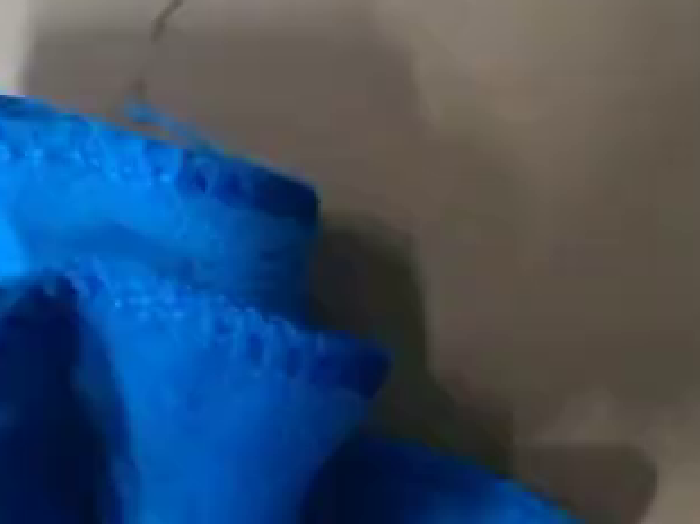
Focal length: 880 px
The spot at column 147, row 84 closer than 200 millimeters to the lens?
Yes.

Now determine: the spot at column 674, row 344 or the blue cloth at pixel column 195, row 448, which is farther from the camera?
The spot at column 674, row 344 is the more distant one.

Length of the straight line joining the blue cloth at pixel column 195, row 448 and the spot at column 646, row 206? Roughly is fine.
Estimated: 82 millimeters.

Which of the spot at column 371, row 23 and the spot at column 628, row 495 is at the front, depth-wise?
the spot at column 371, row 23

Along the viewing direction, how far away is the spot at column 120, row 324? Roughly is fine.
It's 98 millimeters away.

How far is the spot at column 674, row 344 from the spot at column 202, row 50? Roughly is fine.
91 millimeters

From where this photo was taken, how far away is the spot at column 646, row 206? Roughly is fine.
It's about 142 millimeters away.

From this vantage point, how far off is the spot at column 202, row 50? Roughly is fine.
125 millimeters or so.

